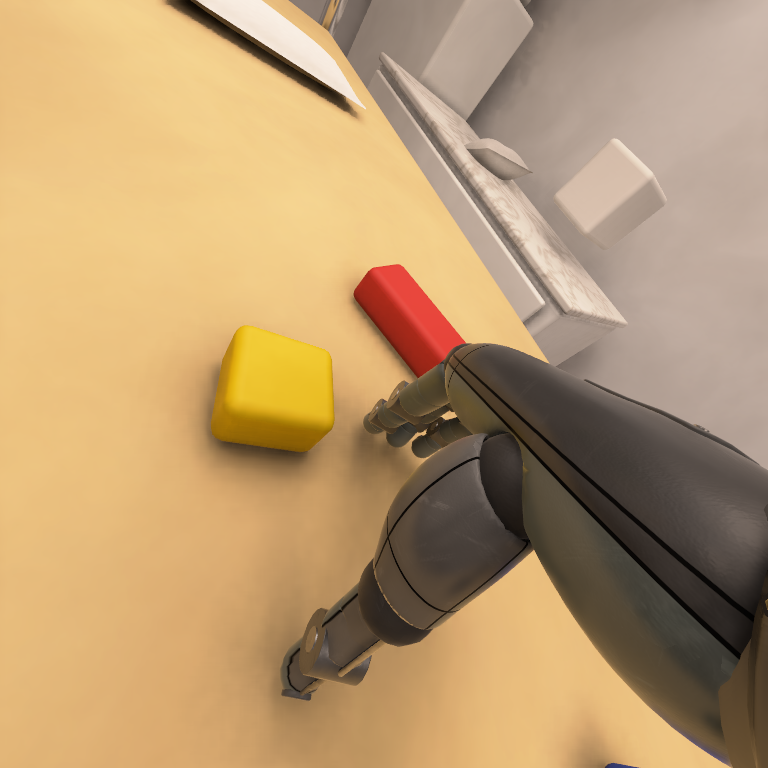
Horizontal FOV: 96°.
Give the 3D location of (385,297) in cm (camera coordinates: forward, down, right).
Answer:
(30.9, -7.8, 0.1)

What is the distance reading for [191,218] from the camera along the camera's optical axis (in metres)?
0.266

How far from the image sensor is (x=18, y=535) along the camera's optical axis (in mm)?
128

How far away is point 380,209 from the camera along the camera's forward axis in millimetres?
490

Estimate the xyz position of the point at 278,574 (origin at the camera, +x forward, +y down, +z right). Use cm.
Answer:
(17.1, 9.4, -5.2)

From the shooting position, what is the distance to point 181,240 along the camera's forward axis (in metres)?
0.249

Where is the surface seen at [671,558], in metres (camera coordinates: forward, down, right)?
(0.050, 0.025, 0.041)

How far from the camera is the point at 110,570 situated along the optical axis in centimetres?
13.7

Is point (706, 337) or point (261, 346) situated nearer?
point (261, 346)

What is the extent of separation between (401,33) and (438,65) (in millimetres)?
312

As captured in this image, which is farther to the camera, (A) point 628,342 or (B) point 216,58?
(A) point 628,342

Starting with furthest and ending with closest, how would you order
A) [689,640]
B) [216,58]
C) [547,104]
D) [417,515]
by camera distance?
[547,104], [216,58], [417,515], [689,640]

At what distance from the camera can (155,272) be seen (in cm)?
22.2

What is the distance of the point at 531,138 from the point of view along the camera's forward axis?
1.798 m

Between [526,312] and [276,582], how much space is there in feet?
3.439

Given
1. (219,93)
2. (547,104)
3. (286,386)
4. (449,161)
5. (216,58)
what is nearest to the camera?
(286,386)

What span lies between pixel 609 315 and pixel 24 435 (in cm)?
147.9

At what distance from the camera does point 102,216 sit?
0.726 feet

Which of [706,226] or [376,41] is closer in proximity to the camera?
[706,226]

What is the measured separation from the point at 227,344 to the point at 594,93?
2167 mm

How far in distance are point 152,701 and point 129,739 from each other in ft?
0.033

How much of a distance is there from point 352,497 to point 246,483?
2.58 inches

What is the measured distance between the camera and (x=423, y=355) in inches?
12.11
